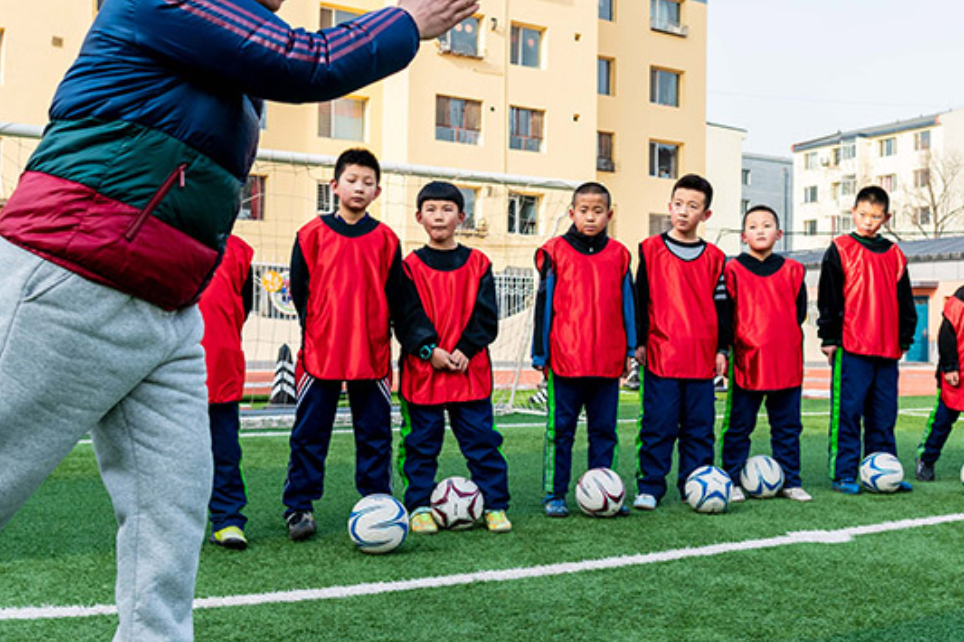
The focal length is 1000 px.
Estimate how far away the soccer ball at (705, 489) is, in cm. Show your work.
Edge pixels: (683, 489), (732, 489)
Physical span ≈ 27.8 cm
Span in the image = 732 − 683 = 49 px
Depth = focal length × physical span ÷ span in the image = 1000 × 27.8 ÷ 49 = 567.3 cm
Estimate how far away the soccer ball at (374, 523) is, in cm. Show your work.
Edge pixels: (347, 524), (408, 524)
Physical span ≈ 27.9 cm
Span in the image = 408 − 347 = 61 px
Depth = focal length × physical span ÷ span in the image = 1000 × 27.9 ÷ 61 = 457.4 cm
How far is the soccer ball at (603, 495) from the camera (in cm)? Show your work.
Edge pixels: (574, 492), (625, 492)
Physical span ≈ 27.8 cm
Span in the image = 625 − 574 = 51 px
Depth = focal length × physical span ÷ span in the image = 1000 × 27.8 ÷ 51 = 545.1 cm
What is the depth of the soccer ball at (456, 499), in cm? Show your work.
Edge pixels: (429, 503), (483, 503)
Physical span ≈ 28.0 cm
Span in the image = 483 − 429 = 54 px
Depth = focal length × physical span ÷ span in the image = 1000 × 28.0 ÷ 54 = 518.5 cm
